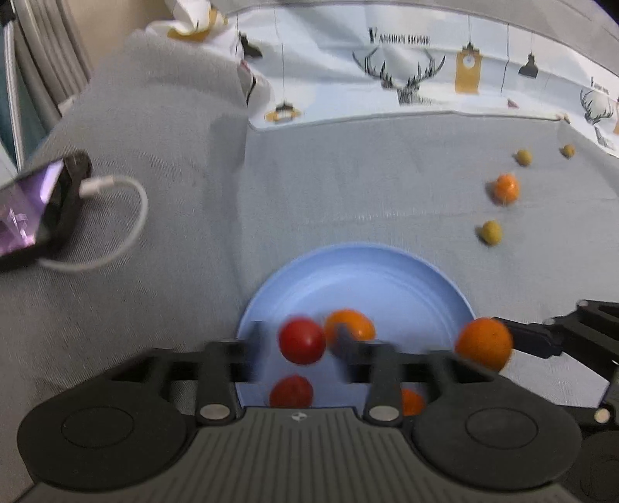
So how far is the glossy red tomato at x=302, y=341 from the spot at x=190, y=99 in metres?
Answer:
0.260
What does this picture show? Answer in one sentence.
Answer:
It shows a robotic gripper above a blue plate of small red and orange round items on a grey cloth.
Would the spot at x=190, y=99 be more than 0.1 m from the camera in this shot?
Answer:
yep
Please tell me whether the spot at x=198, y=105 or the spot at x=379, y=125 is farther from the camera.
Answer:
spot at x=379, y=125
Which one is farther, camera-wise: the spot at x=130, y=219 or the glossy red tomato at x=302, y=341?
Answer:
glossy red tomato at x=302, y=341
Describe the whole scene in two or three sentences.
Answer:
A black robotic gripper reaches over a blue plate holding small red and orange round items, on a surface covered with grey fabric. A few more small orange and yellowish-green round items lie on the fabric, and another black mechanical part at the right is by an orange one. At the left is a dark device with a lit screen and a white cable, and a white cloth strip printed with deer heads and lamps runs along the back.
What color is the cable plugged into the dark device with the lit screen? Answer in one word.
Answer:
White
